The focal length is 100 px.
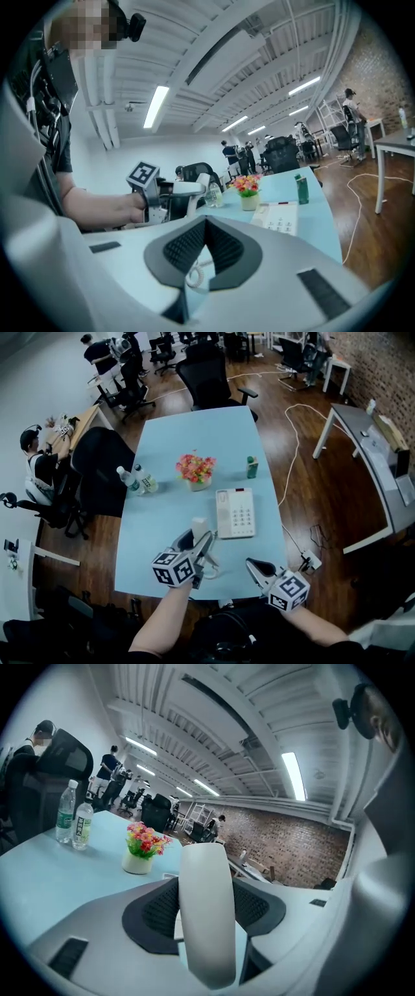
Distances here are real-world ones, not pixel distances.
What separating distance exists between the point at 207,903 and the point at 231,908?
22mm

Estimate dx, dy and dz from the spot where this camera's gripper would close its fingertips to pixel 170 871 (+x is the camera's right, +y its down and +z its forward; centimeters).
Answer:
(-19.2, 16.0, 33.9)

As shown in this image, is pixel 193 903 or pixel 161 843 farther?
pixel 161 843

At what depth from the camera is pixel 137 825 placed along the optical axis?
315mm

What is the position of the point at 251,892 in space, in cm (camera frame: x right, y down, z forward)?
(3.3, 4.8, 6.2)

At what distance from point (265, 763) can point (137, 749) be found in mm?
5164

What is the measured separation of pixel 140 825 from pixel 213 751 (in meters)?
3.00

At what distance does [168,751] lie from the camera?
3.08 m

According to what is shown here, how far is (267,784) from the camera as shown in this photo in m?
2.13

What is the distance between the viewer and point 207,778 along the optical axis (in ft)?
13.55

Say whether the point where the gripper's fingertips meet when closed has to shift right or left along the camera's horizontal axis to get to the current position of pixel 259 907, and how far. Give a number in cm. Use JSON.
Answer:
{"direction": "right", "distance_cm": 2.8}

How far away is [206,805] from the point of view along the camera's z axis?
18.321 ft

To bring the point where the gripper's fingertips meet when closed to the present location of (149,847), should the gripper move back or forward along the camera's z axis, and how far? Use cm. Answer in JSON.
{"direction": "forward", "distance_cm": 18.2}

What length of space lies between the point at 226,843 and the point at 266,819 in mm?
1729

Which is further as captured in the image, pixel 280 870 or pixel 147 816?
pixel 280 870

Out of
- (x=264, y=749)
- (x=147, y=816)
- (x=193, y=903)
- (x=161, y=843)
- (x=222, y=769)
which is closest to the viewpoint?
(x=193, y=903)

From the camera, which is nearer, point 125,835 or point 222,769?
point 125,835

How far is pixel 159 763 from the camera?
3991mm

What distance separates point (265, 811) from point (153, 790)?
5188 millimetres

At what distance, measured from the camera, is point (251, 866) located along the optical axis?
1.57 meters

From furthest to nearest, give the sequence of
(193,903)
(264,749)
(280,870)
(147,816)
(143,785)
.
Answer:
(143,785)
(280,870)
(264,749)
(147,816)
(193,903)

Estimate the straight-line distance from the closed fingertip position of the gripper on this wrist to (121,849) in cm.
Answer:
49.6

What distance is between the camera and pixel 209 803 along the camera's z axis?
17.488ft

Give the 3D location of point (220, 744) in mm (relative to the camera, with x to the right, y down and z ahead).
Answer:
(262, -1705, 1601)

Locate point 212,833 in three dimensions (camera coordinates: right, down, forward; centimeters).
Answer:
(18.7, 17.8, 348.4)

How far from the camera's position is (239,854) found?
10.506 ft

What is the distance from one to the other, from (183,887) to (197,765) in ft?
13.97
